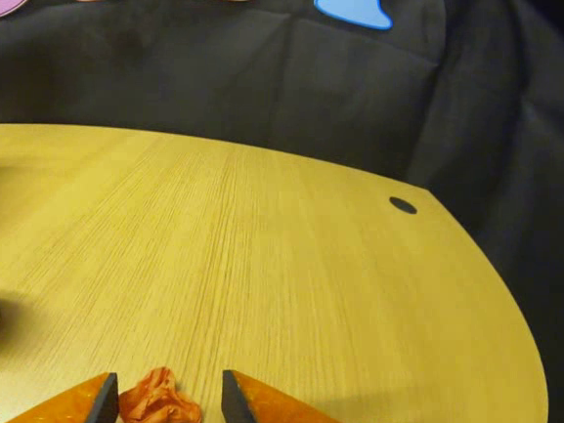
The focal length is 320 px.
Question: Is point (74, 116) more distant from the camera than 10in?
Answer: Yes.

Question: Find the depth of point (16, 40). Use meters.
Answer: Approximately 0.447m.

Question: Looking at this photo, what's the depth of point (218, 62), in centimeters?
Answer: Approximately 56.1cm.

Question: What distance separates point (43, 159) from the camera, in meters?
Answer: Approximately 0.395m.

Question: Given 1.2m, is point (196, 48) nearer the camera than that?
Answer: Yes.

